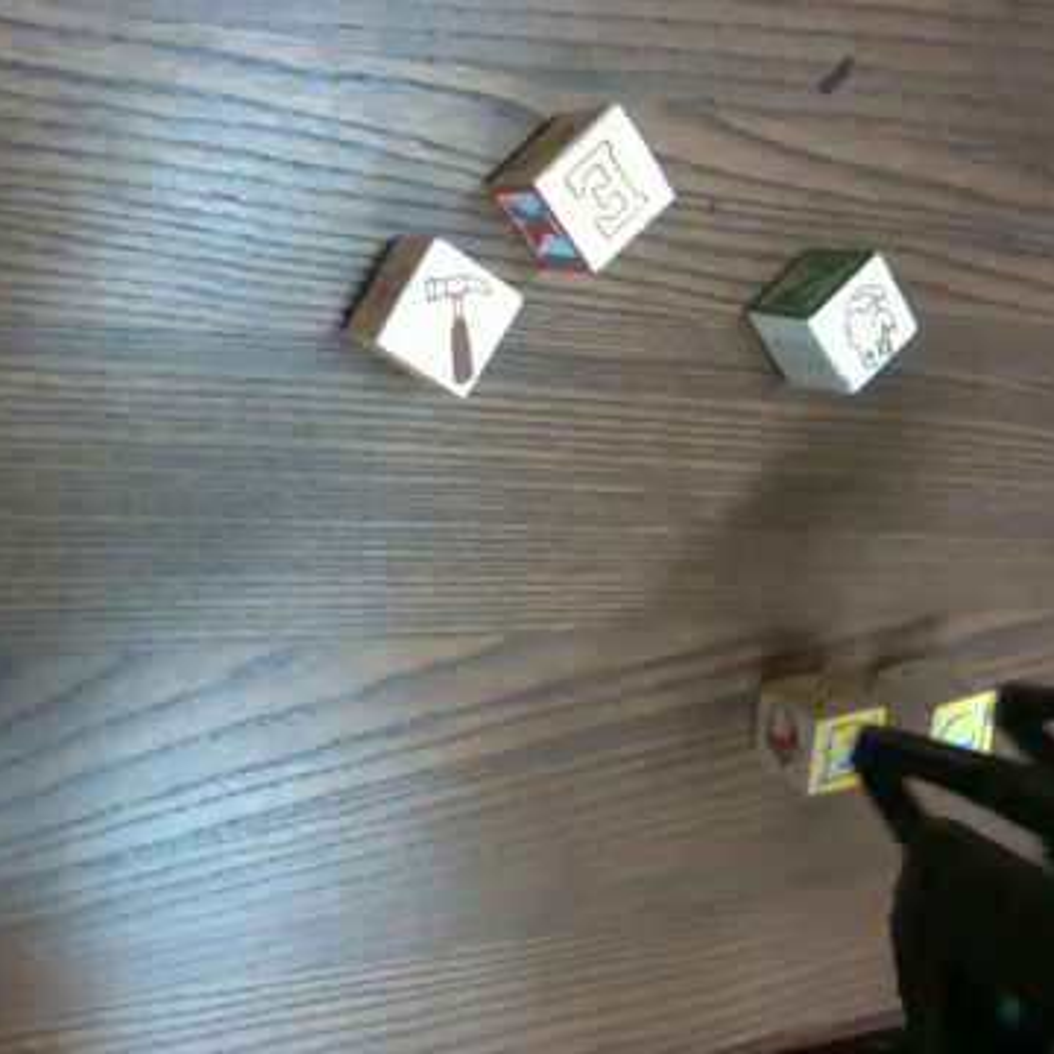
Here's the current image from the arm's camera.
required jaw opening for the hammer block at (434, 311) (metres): 0.036
